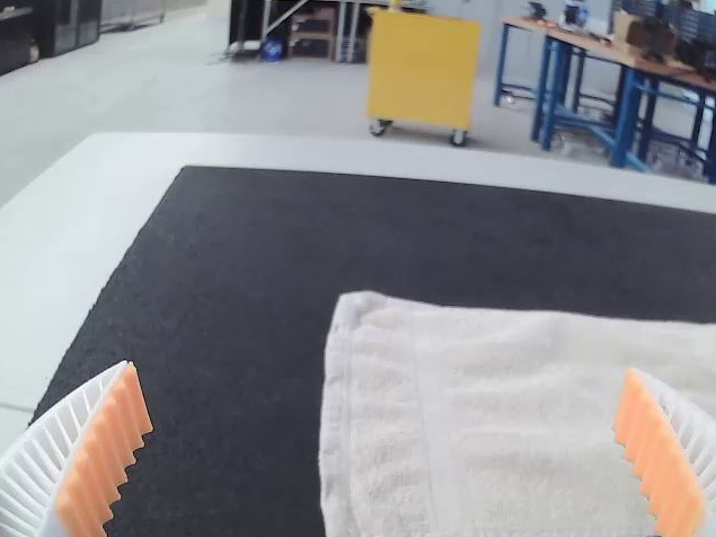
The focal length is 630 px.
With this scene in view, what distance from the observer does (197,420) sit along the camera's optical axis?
15.55 inches

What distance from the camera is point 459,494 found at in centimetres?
35.0

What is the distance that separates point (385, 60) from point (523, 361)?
3.338 meters

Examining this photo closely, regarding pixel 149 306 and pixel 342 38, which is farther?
pixel 342 38

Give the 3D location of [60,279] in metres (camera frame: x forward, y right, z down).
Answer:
(0.546, -0.295, 0.009)

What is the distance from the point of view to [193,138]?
1.019m

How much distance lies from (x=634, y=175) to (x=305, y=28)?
5.714 meters

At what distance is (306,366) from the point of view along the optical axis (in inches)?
18.22

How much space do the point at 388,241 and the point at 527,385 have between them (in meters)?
0.272

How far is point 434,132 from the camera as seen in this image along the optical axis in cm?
394.2

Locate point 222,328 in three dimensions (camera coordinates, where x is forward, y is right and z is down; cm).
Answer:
(49.8, -11.1, 4.9)

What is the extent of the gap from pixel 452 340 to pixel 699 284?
14.65 inches

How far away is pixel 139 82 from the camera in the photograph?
4.989 metres

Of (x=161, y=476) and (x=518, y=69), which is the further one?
(x=518, y=69)

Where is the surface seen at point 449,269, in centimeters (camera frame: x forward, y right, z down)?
(63.5, 9.3, 0.0)

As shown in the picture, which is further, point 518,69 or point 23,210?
point 518,69

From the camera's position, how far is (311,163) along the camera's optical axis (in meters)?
0.922

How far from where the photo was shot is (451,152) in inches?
41.29

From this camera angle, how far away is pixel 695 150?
12.607ft

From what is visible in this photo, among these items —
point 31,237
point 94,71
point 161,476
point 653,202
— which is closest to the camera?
point 161,476

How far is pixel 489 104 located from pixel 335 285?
4.840m

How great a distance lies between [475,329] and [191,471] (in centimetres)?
27.9

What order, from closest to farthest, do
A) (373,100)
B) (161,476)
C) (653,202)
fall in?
(161,476)
(653,202)
(373,100)
